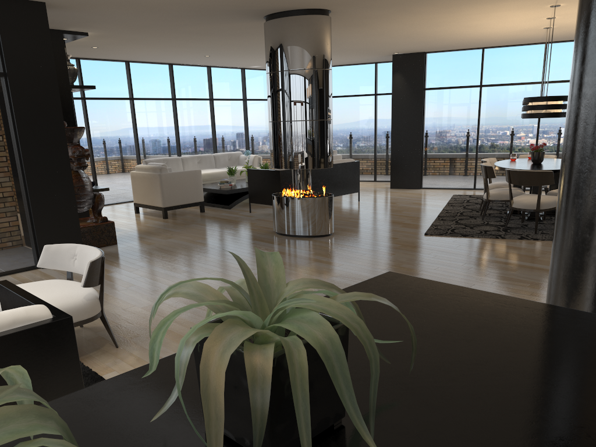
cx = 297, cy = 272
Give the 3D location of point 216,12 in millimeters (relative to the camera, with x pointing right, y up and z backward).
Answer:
(-953, 3053, -6028)

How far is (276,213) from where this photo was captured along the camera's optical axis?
6.95 metres

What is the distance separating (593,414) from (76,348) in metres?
1.93

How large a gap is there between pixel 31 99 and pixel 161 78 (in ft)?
19.1

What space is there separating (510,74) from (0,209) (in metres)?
9.06

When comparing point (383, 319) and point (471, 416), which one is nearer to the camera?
point (471, 416)

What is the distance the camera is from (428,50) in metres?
10.2

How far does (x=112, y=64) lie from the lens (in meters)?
9.92

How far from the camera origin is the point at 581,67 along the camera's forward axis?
1.84 metres

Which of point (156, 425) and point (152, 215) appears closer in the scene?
point (156, 425)

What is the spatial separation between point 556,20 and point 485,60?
8.92 ft

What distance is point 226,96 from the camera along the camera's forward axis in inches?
470

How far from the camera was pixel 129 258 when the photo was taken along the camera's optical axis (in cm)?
605

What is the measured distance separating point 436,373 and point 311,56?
597 cm

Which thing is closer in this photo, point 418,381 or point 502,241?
point 418,381

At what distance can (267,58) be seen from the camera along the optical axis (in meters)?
6.44

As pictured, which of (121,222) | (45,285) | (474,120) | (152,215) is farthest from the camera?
(474,120)

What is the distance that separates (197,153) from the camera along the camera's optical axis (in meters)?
11.6

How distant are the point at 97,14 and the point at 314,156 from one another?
2.99m

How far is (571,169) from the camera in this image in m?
1.93

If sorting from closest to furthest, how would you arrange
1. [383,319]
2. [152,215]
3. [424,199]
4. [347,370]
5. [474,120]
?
[347,370], [383,319], [152,215], [424,199], [474,120]

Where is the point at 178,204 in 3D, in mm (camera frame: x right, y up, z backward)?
(-2006, 1148, -8658)

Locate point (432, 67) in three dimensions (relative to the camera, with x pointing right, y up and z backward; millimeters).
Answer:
(2714, 4146, -10395)
